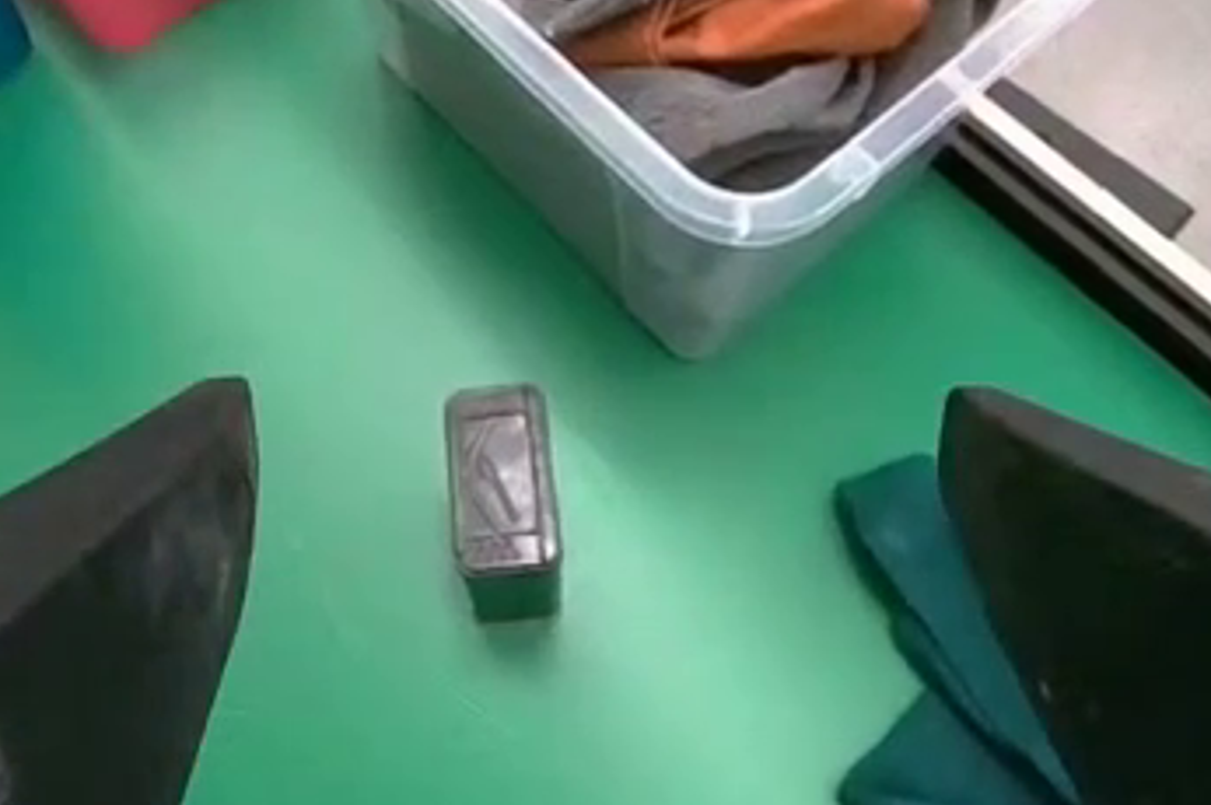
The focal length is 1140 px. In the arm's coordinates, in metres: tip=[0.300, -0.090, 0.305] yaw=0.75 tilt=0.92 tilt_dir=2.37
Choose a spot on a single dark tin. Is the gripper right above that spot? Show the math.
Single dark tin: pixel (502, 498)
Going straight down, the gripper lands at: (588, 787)
Offset right in the image ≈ -0.024 m
Offset up in the image ≈ 0.069 m
Image right, in the arm's axes = (cos(yaw), sin(yaw)) = (cos(0.75), sin(0.75)) = (0.732, 0.682)
Image up, in the arm's axes = (-sin(yaw), cos(yaw)) = (-0.682, 0.732)
Move = offset right · image right + offset up · image up = -0.024 · (0.732, 0.682) + 0.069 · (-0.682, 0.732) = (-0.065, 0.034) m
New position = tip + move = (0.300, -0.090) + (-0.065, 0.034) = (0.235, -0.056) m
Length of the move = √((-0.065)² + 0.034²) = 0.073 m
Lined up (within 0.02 m)? 0.073 ≥ 0.02, so no
